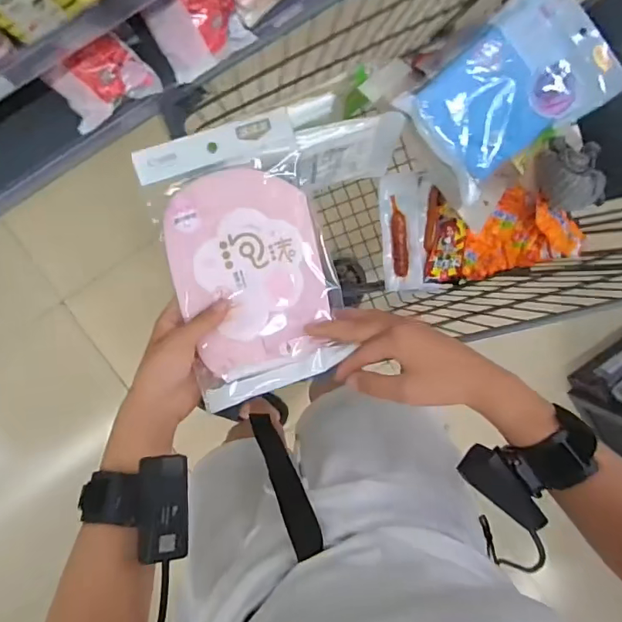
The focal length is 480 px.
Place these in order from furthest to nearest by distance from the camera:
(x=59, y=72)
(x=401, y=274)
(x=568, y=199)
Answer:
(x=59, y=72) → (x=401, y=274) → (x=568, y=199)

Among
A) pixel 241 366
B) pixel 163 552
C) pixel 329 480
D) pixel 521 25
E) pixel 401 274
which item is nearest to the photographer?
pixel 163 552

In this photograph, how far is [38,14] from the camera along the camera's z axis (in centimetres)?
69.2

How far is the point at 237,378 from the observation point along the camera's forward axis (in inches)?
16.13

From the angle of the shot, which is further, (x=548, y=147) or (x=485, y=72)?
(x=548, y=147)

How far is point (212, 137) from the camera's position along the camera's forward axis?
42.1 cm

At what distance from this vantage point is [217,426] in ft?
3.28

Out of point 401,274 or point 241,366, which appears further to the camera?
point 401,274

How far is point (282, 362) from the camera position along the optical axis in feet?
1.36

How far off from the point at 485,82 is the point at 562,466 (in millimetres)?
487

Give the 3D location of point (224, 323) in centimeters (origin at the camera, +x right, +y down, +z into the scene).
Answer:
(-7.4, 1.1, 41.2)

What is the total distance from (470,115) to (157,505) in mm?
585

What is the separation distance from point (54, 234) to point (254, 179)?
976 mm

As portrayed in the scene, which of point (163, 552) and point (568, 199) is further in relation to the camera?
point (568, 199)

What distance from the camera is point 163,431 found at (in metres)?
0.39

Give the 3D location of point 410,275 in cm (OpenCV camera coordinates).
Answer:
(16.9, -5.9, 82.1)

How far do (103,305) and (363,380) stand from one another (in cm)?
114.4

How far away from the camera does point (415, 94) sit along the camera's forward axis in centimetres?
64.0

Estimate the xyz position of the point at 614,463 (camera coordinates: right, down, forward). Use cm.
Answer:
(20.9, 10.5, 33.4)

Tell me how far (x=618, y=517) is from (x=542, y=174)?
0.55m

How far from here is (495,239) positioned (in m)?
0.80

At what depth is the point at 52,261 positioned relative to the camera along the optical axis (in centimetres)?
123.6

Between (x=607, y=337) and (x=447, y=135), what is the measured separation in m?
1.01
